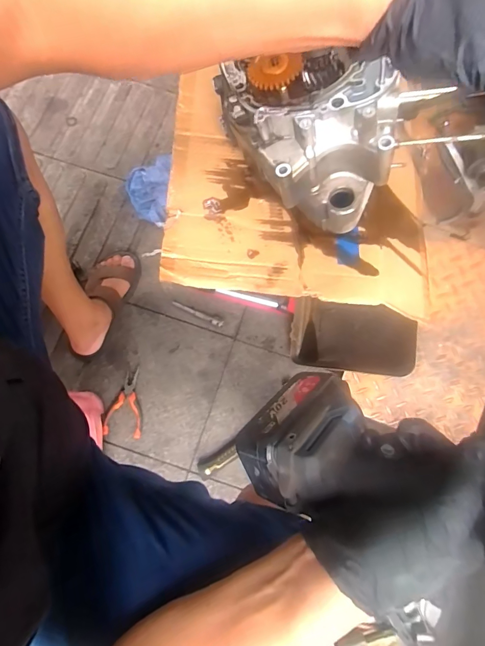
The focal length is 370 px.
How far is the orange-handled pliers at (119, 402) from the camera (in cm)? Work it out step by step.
Opposite edges: (137, 365), (137, 439)
Physical size across the line of sight ≈ 16.2 cm
Size in the image = 439 − 365 = 74 px
Depth = focal length × physical size / size in the image = 370 × 16.2 / 74 = 81.0 cm
